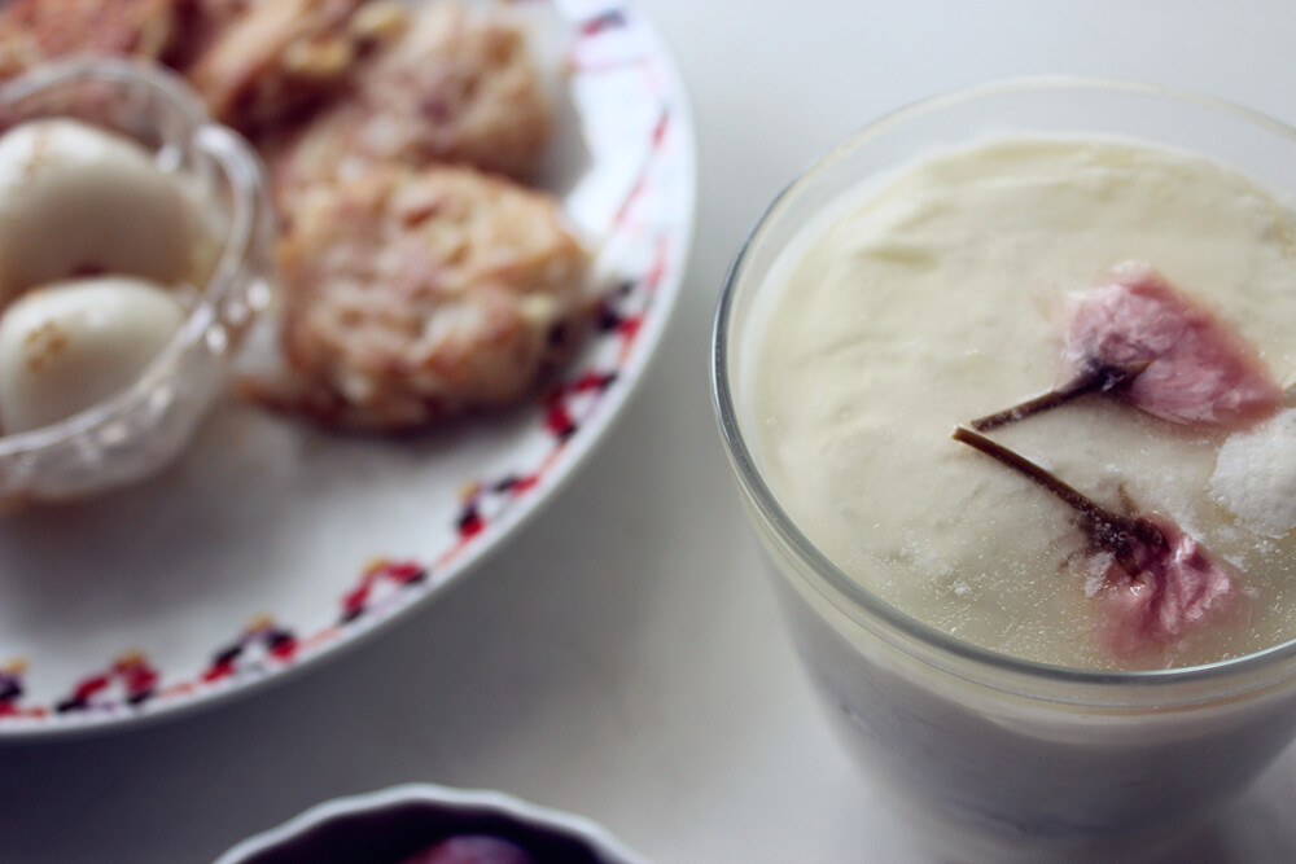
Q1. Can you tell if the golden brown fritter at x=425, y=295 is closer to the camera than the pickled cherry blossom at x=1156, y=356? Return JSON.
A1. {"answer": false}

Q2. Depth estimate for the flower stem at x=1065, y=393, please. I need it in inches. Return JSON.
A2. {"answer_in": 8.2}

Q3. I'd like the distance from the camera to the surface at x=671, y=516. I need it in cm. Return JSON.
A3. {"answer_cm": 28.6}

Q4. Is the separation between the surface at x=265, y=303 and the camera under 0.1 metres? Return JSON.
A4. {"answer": false}

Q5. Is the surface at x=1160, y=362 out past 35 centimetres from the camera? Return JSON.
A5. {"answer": false}

